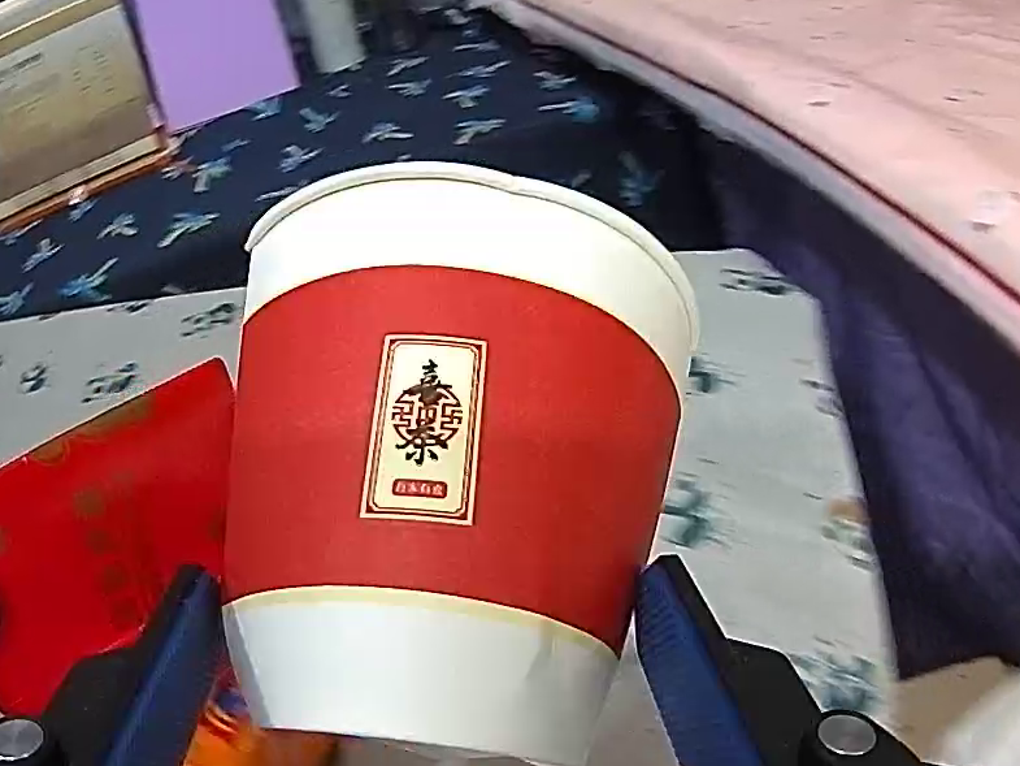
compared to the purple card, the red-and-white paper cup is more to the right in this shot.
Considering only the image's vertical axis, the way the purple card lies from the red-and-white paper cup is up.
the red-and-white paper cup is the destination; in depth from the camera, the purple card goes closer
